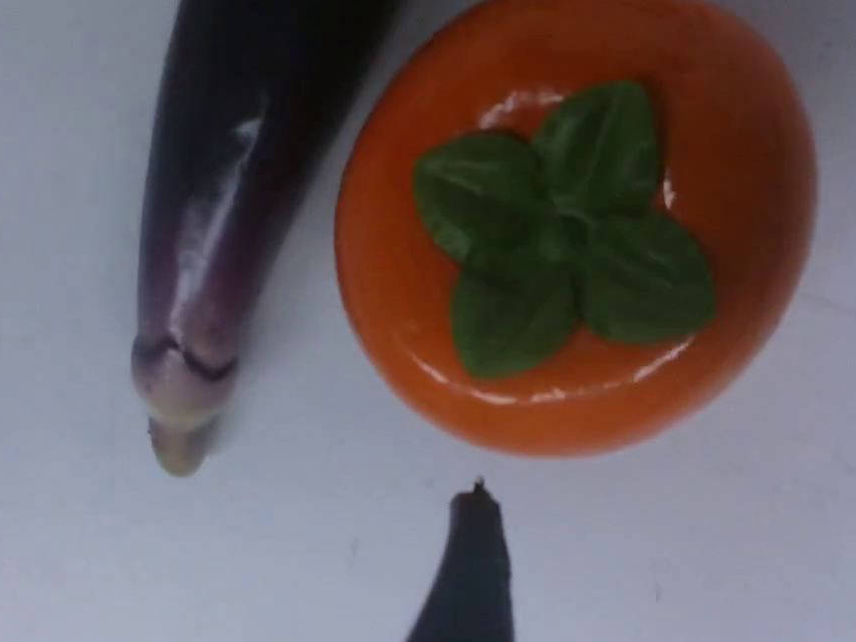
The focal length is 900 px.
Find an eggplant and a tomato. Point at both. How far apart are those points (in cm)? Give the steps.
Eggplant: pixel (280, 26), depth ≈ 18.5 cm
Tomato: pixel (558, 36), depth ≈ 15.3 cm
Offset in the image plane ≈ 5.2 cm
Depth offset = 18.5 - 15.3 = 3.2 cm
Straight-line distance = sqrt(offset in the image plane^2 + depth offset^2) = sqrt(5.2^2 + 3.2^2) = 6.1 cm
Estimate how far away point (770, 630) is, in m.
0.210
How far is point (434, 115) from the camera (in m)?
0.162
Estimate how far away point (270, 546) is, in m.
0.241
